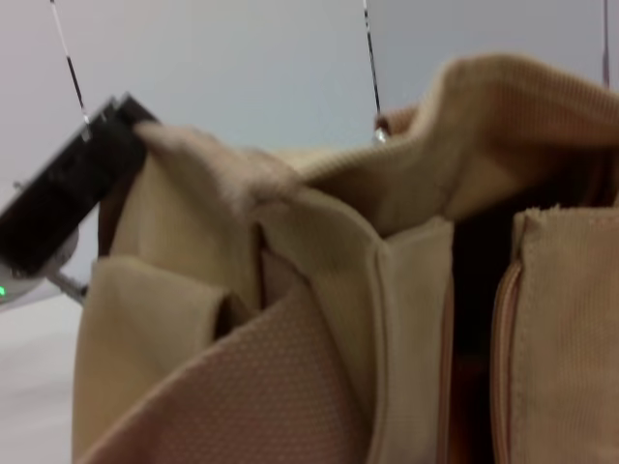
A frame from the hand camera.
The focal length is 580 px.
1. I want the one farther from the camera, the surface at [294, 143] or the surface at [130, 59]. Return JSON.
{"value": "surface at [294, 143]"}
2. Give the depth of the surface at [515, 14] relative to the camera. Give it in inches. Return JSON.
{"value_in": 23.8}
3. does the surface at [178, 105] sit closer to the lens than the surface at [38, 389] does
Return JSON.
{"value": false}
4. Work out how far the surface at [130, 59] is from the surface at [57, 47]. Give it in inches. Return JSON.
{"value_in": 3.3}
